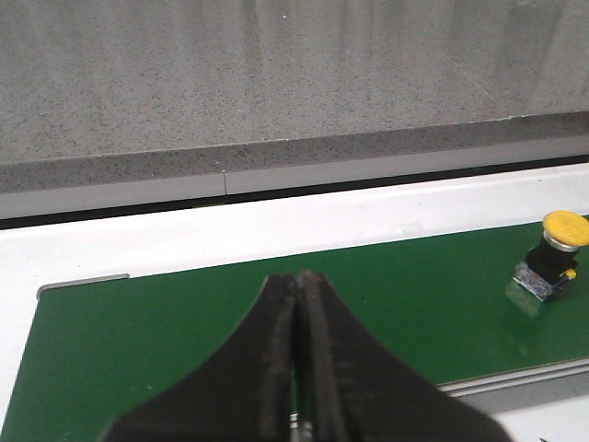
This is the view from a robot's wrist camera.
(1) Any idea how far the surface at 287,102 is from the surface at 490,216? (Unit: millimetres) Answer in JSON.
Solution: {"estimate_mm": 304}
(2) Is the surface at 395,46 in front of the surface at 479,128, as seen from the camera? Answer in JSON.
Solution: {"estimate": false}
(3) Which is nearer to the camera, would you say: the surface at 269,142 or the surface at 508,346? Answer in JSON.
Solution: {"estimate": "surface at 508,346"}
(4) the camera and the surface at 287,102 more than 290mm apart? Answer in JSON.
Solution: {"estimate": true}
(5) Tell me how far it is between the surface at 479,128 and the surface at 508,346. (Unit: millimetres) Answer in JSON.
Solution: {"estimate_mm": 313}
